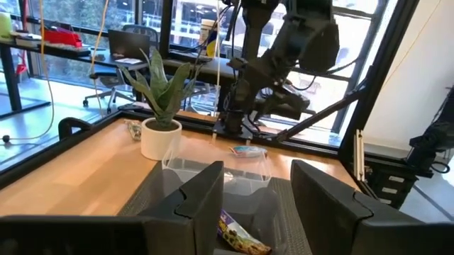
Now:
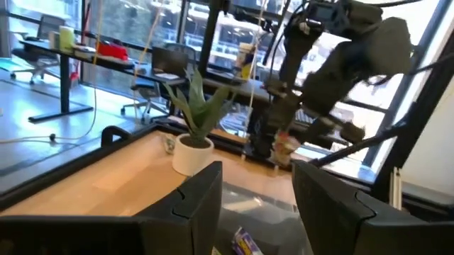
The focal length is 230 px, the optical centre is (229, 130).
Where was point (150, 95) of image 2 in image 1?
[113, 83]
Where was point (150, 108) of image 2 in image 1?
[116, 96]
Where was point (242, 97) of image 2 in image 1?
[208, 75]
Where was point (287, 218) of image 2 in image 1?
[259, 188]
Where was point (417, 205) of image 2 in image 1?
[377, 162]
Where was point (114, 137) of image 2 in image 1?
[73, 129]
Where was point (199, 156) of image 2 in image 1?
[168, 139]
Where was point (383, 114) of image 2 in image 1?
[347, 82]
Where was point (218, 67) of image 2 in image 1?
[182, 47]
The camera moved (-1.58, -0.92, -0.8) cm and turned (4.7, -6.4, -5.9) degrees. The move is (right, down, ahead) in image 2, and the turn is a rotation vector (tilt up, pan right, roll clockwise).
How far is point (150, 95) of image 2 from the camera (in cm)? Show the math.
In image 1: (113, 83)
Lens distortion: small
Corrected for the turn = (113, 83) rotated by (-4.7, 6.4, 5.9) degrees = (149, 94)
Shift in x = 149 - 150 = -1 px, too small to triangulate
Estimated depth ≈ 314.8 cm
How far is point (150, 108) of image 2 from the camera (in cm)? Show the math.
In image 1: (116, 96)
Lens distortion: small
Corrected for the turn = (116, 96) rotated by (-4.7, 6.4, 5.9) degrees = (150, 107)
Shift in y = 107 - 108 = -1 px, too small to triangulate
Estimated depth ≈ 332.3 cm
